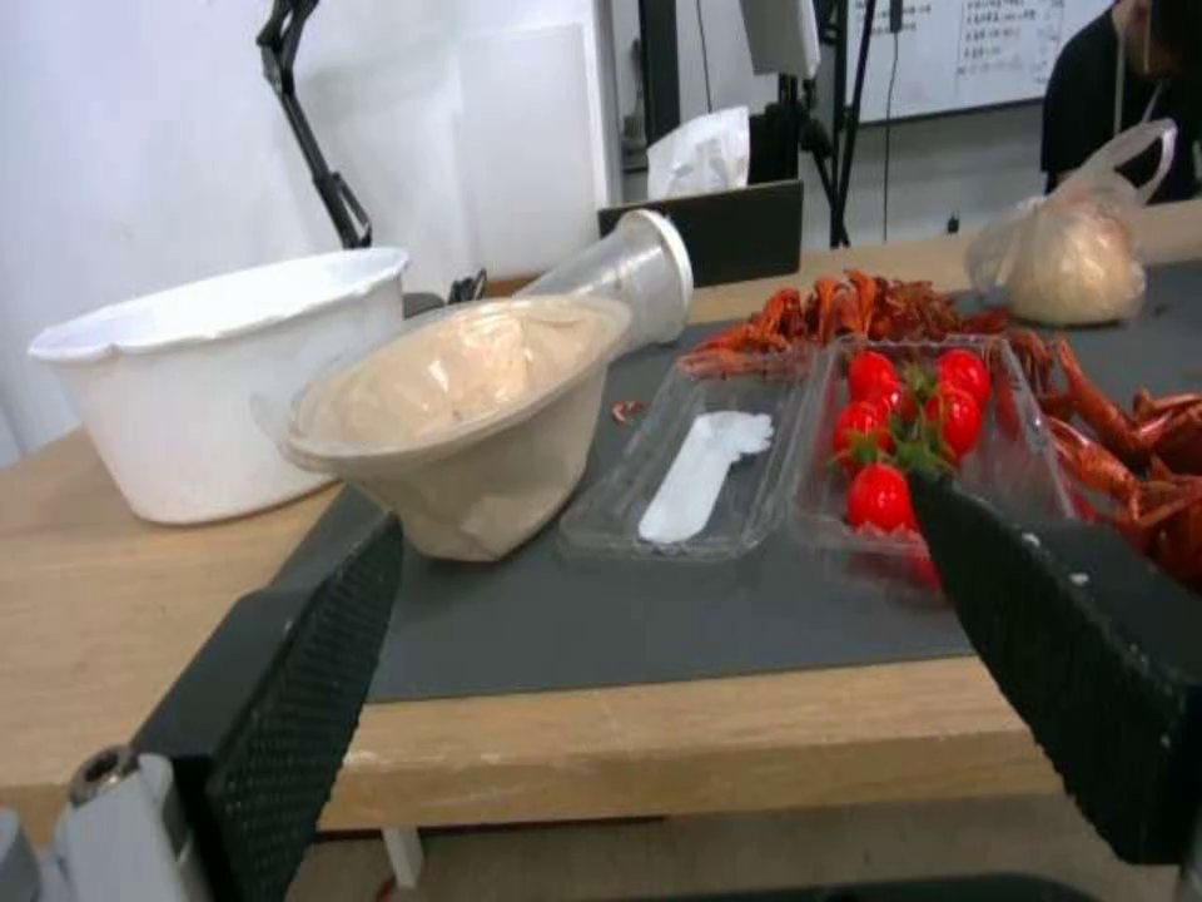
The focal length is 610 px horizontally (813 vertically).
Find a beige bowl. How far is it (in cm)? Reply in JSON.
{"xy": [490, 383], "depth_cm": 37.2}
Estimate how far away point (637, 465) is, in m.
0.346
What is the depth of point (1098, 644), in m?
0.072
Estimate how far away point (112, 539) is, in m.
0.383
